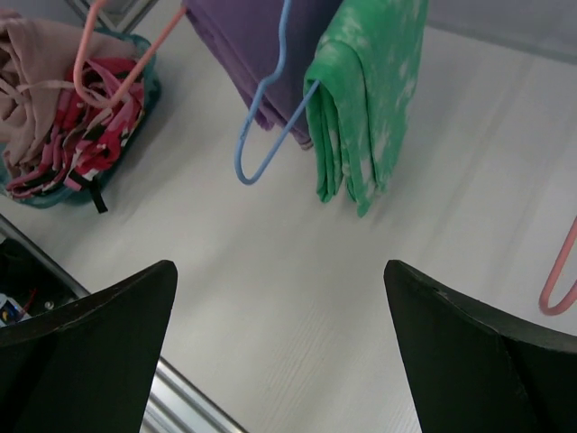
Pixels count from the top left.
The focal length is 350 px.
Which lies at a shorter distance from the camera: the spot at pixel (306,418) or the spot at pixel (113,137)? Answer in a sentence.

It's the spot at pixel (306,418).

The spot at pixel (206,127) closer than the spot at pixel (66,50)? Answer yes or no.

No.

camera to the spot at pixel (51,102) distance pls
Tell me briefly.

Roughly 49.4 centimetres from the viewpoint.

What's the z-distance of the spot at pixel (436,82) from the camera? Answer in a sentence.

It's roughly 57.4 centimetres from the lens.

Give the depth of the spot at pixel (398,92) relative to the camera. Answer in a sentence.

The spot at pixel (398,92) sits about 39.9 centimetres away.

